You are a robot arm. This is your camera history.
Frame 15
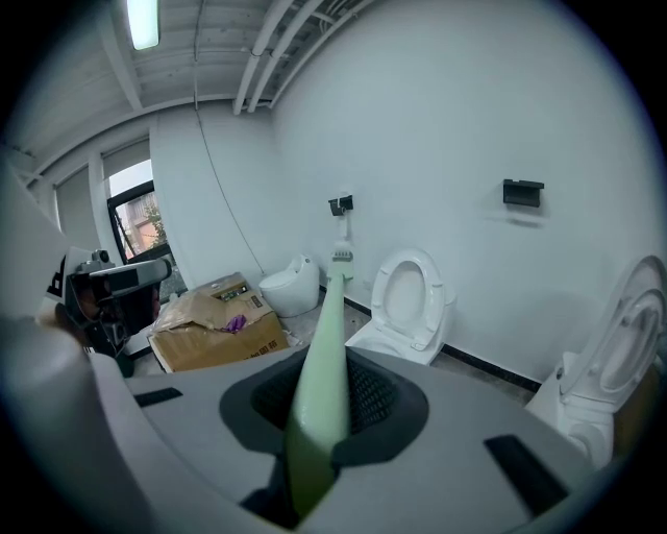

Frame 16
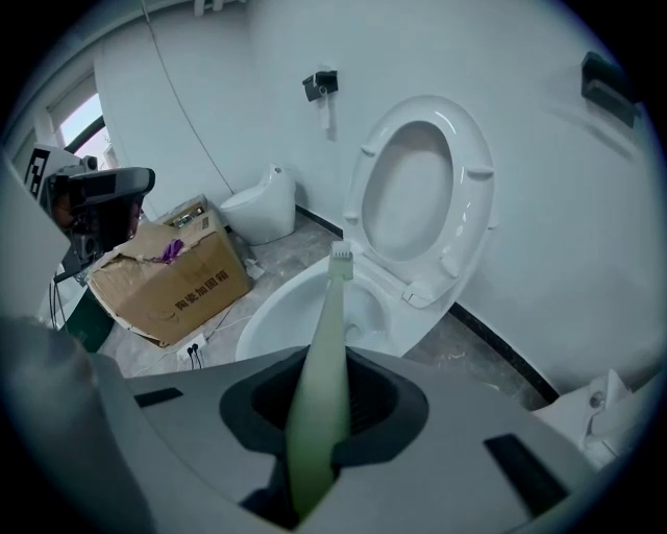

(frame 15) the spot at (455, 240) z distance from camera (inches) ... 27.7
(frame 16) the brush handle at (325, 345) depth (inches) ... 3.9
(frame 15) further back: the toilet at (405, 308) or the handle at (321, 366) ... toilet
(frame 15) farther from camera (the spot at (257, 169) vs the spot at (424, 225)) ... spot at (257, 169)
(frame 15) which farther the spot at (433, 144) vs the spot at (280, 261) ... spot at (280, 261)
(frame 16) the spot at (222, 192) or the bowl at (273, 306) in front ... bowl at (273, 306)
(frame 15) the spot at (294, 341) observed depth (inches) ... 53.0
